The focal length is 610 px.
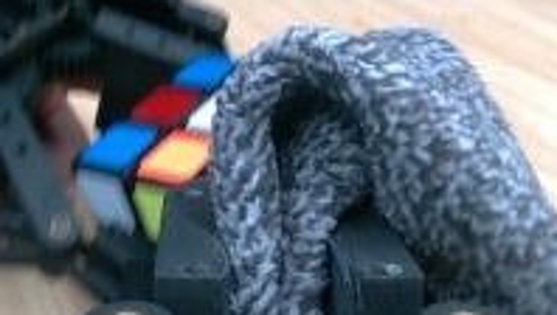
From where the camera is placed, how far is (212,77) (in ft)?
0.531

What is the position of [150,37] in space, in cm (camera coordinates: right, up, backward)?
(-3.8, 3.5, -18.1)

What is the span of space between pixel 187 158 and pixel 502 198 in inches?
2.86

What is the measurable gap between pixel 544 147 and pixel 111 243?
251mm

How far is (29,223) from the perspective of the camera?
0.447 feet

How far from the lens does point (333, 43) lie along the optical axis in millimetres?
86

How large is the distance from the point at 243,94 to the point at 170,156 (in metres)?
0.054

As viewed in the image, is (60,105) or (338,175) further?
(60,105)

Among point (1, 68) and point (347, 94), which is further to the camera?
point (1, 68)

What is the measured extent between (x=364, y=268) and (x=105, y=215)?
84 mm

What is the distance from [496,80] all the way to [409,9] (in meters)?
0.108

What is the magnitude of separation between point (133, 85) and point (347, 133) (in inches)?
4.48

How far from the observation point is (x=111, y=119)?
199 mm

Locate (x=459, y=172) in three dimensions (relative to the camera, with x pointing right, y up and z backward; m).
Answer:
(0.023, -0.002, -0.080)

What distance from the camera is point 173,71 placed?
18.2 centimetres

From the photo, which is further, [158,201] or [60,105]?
[60,105]

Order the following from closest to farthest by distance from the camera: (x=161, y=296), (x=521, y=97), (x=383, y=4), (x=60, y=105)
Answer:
(x=161, y=296) → (x=60, y=105) → (x=521, y=97) → (x=383, y=4)

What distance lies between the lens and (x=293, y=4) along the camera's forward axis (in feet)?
1.554

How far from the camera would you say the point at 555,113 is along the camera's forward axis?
347 millimetres

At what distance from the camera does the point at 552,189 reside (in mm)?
295

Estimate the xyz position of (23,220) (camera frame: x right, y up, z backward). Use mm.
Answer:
(-60, -15, -137)

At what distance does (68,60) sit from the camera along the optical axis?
17.2 centimetres

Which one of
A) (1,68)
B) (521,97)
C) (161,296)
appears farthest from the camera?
(521,97)
